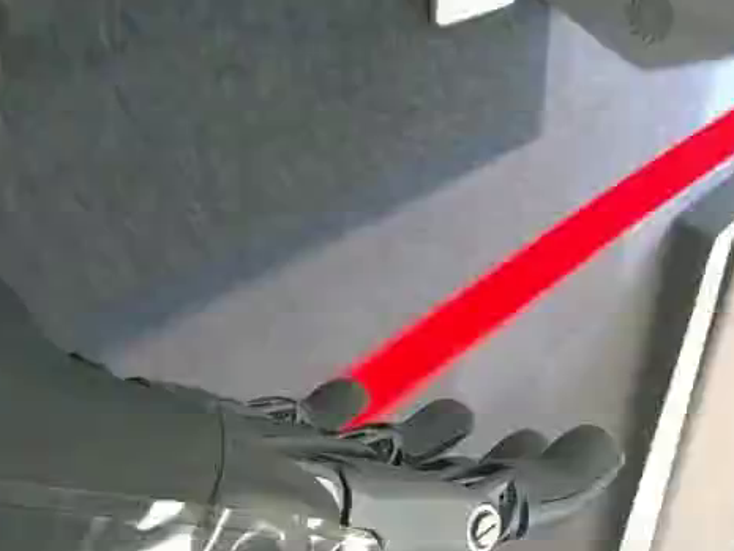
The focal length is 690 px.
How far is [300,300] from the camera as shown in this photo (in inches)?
69.26

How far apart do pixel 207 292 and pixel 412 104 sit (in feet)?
2.143

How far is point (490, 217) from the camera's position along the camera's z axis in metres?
2.110

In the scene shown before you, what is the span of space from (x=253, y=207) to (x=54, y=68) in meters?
0.502

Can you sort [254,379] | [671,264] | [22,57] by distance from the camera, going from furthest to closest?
[671,264] → [254,379] → [22,57]

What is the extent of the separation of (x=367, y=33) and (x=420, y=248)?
0.683 metres

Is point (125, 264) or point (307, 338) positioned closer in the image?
point (125, 264)

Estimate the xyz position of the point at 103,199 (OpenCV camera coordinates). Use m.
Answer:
(-0.471, -0.138, 1.289)

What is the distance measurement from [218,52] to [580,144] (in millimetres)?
1368

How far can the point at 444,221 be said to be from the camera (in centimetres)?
197.3

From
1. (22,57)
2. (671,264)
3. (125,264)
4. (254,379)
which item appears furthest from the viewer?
(671,264)

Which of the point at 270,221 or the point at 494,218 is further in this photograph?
the point at 494,218

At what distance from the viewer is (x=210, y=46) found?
1270 mm

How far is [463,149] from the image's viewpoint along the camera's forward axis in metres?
1.862

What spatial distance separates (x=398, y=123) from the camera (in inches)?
65.22

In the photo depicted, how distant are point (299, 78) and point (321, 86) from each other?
62 millimetres

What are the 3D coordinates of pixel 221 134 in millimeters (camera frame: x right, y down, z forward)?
(-281, -277, 1377)

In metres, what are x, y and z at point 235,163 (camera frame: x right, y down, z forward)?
(-0.263, -0.230, 1.432)

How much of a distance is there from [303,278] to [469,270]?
26.16 inches

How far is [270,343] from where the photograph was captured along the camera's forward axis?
69.44 inches

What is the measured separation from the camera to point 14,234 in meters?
1.210

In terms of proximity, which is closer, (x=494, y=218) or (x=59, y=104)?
(x=59, y=104)

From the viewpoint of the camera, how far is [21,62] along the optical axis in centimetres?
108.0
